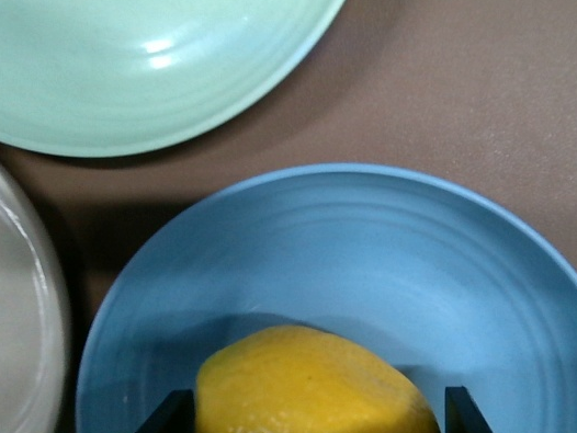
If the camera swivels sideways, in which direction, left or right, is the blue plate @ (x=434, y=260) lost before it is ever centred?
left
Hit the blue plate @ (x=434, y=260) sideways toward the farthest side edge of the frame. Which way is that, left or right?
left
